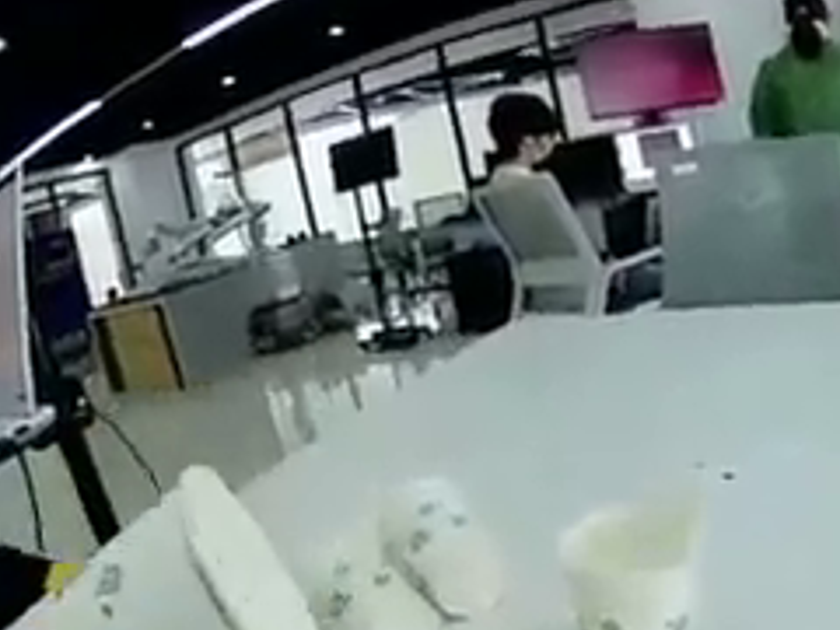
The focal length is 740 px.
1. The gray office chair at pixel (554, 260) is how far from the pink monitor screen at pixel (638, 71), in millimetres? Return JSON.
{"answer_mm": 1064}
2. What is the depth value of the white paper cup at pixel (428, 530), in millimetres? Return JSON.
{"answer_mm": 473}
